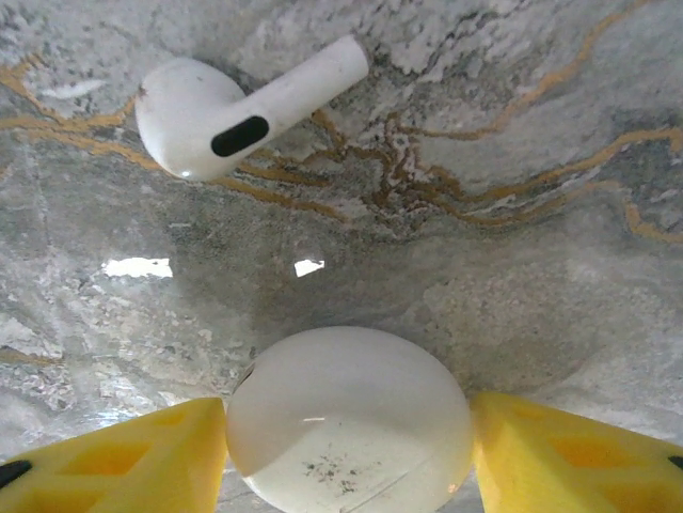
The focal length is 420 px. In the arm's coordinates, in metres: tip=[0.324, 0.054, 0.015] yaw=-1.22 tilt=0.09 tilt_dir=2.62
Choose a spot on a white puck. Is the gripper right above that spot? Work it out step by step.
White puck: pixel (351, 406)
Spot straight below the gripper: (347, 415)
Gap right in the image ≈ 0.002 m
Gap up in the image ≈ 0.021 m
Image right, in the arm's axes = (cos(yaw), sin(yaw)) = (cos(-1.22), sin(-1.22)) = (0.344, -0.939)
Image up, in the arm's axes = (-sin(yaw), cos(yaw)) = (0.939, 0.344)
Move = gap right * image right + gap up * image up = 0.002 * (0.344, -0.939) + 0.021 * (0.939, 0.344) = (0.020, 0.005) m
Target = tip + move = (0.324, 0.054) + (0.020, 0.005) = (0.344, 0.059) m
Distance to move = sqrt(0.020^2 + 0.005^2) = 0.021 m
Lined up (within 0.02 m)? 0.021 >= 0.02, so no
